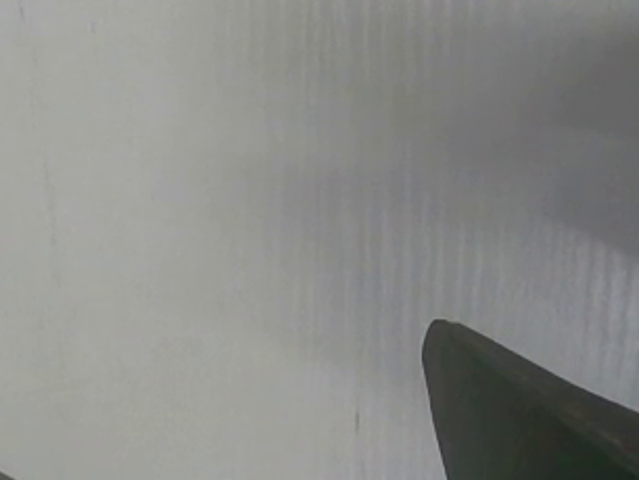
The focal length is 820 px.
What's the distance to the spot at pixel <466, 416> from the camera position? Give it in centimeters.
13.3cm, roughly.
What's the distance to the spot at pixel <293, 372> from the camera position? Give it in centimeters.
23.7cm, roughly.
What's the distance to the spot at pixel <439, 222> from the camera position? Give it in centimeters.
19.9cm, roughly.
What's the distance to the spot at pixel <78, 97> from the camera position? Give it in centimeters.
25.3cm, roughly.
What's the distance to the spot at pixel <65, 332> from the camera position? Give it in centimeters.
29.1cm, roughly.
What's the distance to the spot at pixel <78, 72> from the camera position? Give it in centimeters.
25.0cm, roughly.
